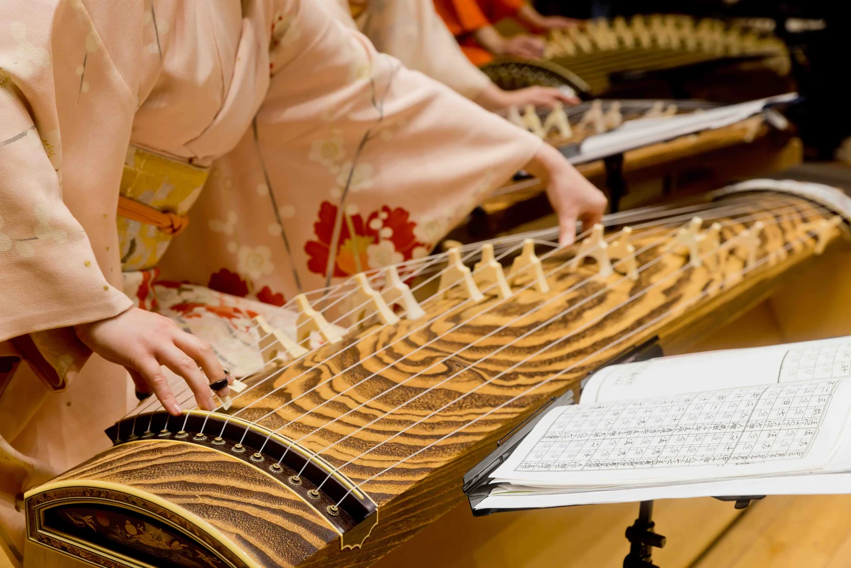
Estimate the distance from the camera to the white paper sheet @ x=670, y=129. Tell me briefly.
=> Approximately 2.19 m.
